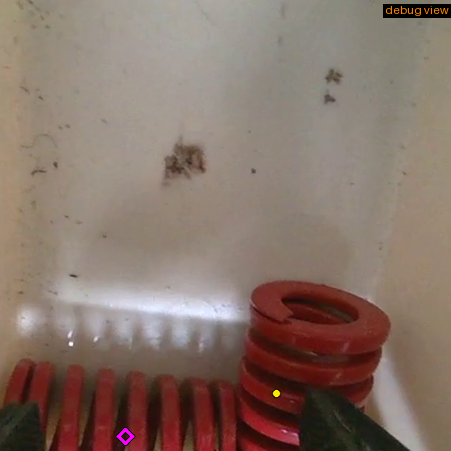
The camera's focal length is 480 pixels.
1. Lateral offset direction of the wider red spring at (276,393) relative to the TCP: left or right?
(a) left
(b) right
b
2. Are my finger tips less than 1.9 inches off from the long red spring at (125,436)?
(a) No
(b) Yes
b
